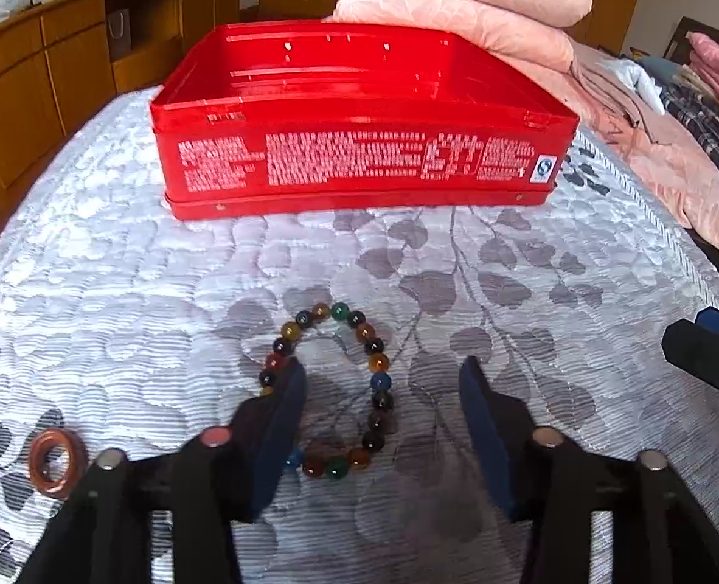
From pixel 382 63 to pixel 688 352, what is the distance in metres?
0.37

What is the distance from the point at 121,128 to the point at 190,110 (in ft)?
0.64

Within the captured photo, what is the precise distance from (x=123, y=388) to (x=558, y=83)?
959 mm

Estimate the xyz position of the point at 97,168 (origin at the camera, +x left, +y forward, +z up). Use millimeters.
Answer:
(200, 221, 89)

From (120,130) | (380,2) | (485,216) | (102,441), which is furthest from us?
(380,2)

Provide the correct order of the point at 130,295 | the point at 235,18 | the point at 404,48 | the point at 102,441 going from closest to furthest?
1. the point at 102,441
2. the point at 130,295
3. the point at 404,48
4. the point at 235,18

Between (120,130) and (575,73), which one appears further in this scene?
(575,73)

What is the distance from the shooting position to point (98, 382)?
0.410 feet

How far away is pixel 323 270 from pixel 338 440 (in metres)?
0.08

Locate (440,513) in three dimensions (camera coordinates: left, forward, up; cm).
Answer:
(-2.6, 10.9, -7.5)

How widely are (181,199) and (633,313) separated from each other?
259mm

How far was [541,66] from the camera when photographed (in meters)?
0.75

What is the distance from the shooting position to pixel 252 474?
2.54 inches

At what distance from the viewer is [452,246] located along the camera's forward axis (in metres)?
0.20

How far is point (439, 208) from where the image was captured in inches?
8.47

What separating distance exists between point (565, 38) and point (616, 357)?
3.204 feet

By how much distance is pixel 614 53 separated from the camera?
213.8 cm

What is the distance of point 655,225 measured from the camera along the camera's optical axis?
234mm

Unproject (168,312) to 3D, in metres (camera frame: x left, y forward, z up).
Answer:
(0.086, 0.152, -0.010)

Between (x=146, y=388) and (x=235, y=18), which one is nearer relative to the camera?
(x=146, y=388)

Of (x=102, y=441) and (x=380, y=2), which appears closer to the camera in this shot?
(x=102, y=441)

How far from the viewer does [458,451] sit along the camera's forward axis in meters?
0.12

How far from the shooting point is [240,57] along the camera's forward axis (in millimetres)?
303
